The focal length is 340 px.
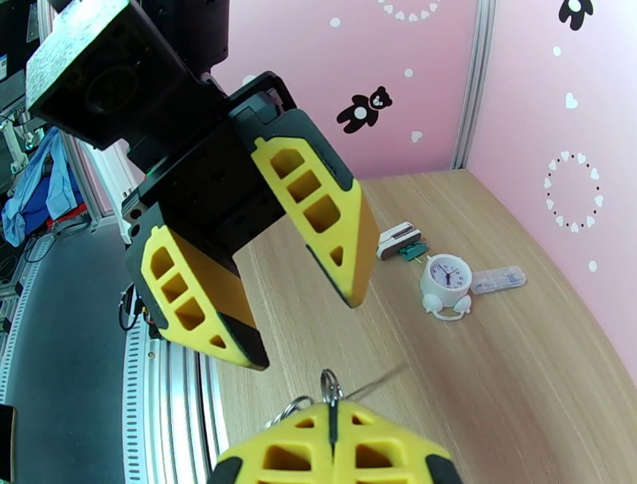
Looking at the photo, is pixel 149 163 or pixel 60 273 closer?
pixel 149 163

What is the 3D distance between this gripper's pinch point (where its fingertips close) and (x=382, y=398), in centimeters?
37.4

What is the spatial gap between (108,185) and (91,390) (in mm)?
322

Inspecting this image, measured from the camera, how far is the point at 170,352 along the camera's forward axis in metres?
0.464

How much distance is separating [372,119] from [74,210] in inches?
33.30

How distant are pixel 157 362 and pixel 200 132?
0.436 metres

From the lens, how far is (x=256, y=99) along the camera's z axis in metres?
0.132

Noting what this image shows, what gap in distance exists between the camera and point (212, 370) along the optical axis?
44.9cm

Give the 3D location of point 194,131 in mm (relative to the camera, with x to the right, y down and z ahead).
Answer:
(-64, -56, 140)

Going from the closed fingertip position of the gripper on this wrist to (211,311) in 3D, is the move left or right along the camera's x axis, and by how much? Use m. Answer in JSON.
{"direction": "left", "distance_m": 0.045}

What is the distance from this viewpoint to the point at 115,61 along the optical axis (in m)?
0.065

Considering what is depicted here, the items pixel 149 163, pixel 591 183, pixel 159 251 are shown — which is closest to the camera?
pixel 159 251

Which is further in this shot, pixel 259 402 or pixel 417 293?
pixel 417 293

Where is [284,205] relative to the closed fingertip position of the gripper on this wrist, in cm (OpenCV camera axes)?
(-1.9, -6.5, 2.7)

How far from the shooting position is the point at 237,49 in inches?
23.32

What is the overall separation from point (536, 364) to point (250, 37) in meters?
0.829

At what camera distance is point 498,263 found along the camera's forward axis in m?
0.616

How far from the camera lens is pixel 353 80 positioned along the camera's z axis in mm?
713

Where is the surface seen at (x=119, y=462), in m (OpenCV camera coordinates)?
(-0.296, 0.298, 0.313)

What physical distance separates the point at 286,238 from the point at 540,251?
560 millimetres

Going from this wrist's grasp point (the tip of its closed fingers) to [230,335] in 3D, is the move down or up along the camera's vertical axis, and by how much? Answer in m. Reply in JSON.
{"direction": "up", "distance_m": 0.019}

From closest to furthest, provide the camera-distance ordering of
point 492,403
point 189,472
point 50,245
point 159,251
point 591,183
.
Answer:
point 159,251 < point 189,472 < point 492,403 < point 591,183 < point 50,245

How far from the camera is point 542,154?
0.618 m

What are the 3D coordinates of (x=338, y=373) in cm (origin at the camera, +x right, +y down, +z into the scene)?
(1.0, 17.4, 45.2)

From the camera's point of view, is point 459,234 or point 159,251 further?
point 459,234

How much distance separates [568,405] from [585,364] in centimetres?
10.2

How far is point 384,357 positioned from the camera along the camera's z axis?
47.2 cm
